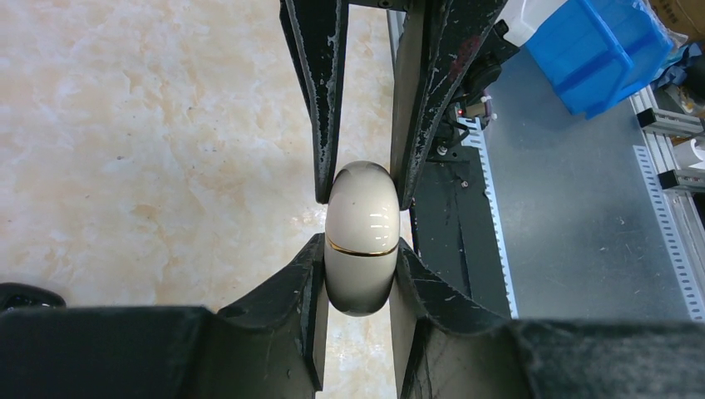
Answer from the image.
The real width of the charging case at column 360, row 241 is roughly 22 mm.
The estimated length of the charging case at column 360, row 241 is 50 mm.
